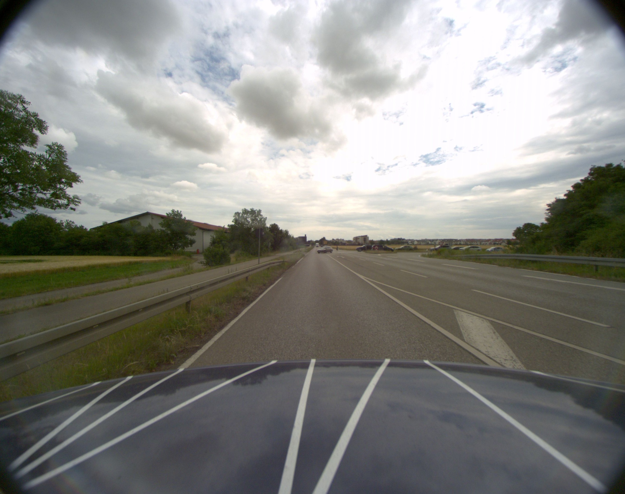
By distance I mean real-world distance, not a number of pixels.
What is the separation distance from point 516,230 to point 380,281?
253 ft

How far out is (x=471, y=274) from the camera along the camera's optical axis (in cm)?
1090

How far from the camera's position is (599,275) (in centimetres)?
867

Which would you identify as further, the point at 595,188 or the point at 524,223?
the point at 524,223

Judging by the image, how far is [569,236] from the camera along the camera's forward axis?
20.2 m

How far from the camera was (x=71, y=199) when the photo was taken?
21.3ft

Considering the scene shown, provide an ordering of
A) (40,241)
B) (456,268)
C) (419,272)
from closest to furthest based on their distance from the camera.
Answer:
(419,272)
(456,268)
(40,241)

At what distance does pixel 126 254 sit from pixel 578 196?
6029cm

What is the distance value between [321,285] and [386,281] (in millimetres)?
2912

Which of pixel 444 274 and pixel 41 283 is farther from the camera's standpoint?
pixel 41 283

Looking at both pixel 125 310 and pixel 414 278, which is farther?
pixel 414 278

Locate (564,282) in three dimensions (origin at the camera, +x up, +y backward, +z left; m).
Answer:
(-1.26, -8.52, -9.74)

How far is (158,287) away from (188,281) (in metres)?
1.76

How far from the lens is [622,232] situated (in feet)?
39.2

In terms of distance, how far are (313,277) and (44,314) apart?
9.52 metres

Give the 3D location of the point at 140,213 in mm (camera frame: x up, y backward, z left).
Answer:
(8483, -52240, 41178)

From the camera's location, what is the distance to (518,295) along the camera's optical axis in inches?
263

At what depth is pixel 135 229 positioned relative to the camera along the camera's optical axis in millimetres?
39935

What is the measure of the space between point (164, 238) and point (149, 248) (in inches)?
144

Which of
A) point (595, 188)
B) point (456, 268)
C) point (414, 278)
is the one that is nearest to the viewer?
point (414, 278)

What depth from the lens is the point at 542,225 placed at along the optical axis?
1065 inches

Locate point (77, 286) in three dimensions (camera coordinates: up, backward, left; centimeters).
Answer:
(-229, -1375, 1481)

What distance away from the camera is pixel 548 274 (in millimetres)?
10288
